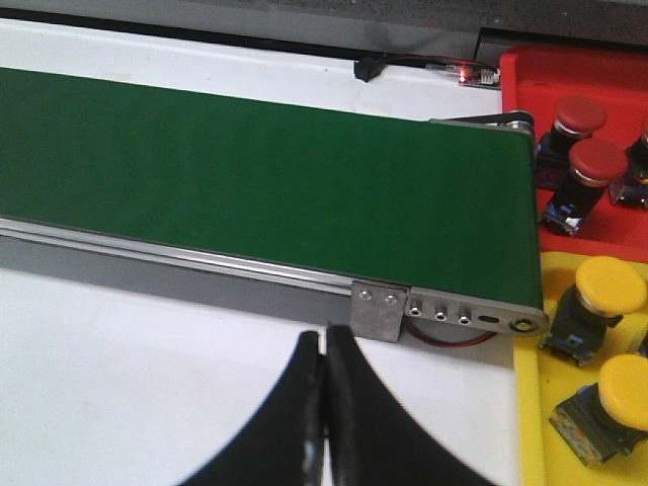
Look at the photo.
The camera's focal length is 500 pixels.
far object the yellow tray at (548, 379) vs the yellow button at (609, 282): yellow tray
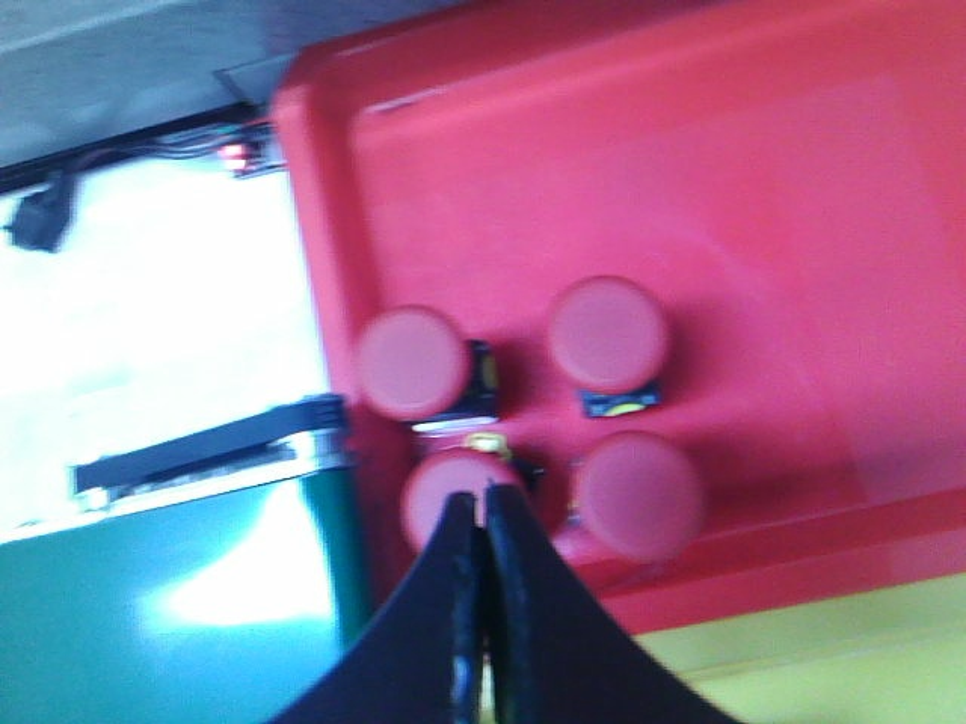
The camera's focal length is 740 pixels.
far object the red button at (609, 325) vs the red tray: red tray
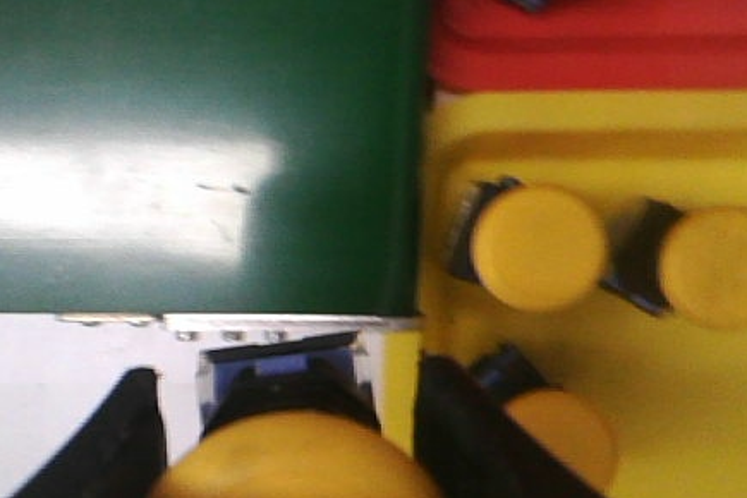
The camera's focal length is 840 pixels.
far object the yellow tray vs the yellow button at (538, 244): yellow tray
